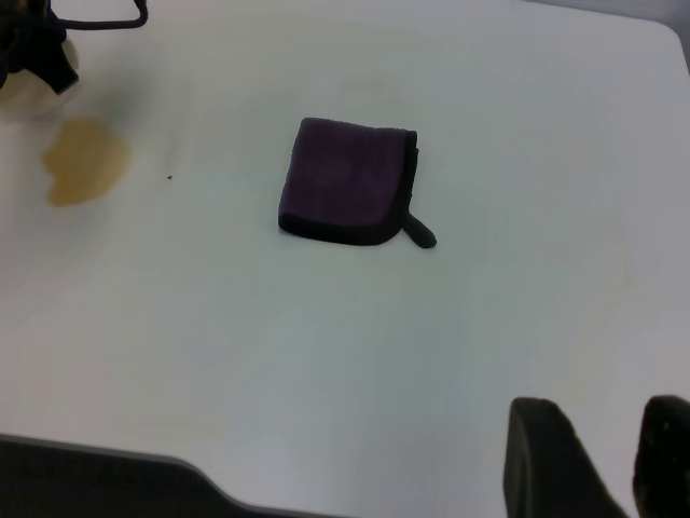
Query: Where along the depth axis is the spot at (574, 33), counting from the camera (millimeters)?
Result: 736 millimeters
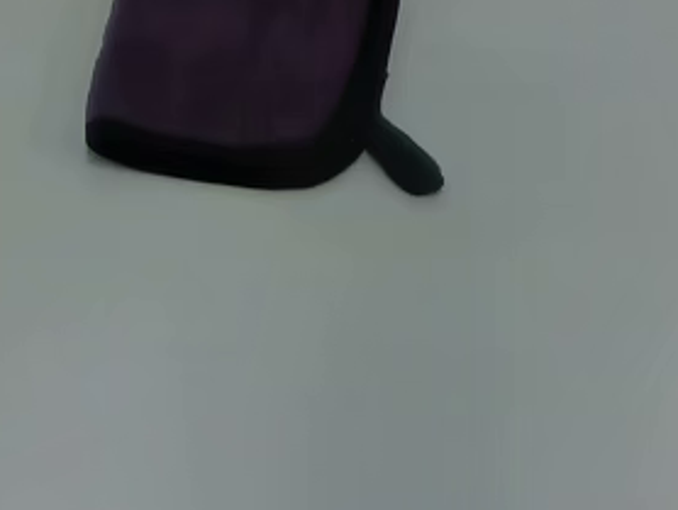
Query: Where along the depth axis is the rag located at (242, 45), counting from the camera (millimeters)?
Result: 577 millimeters
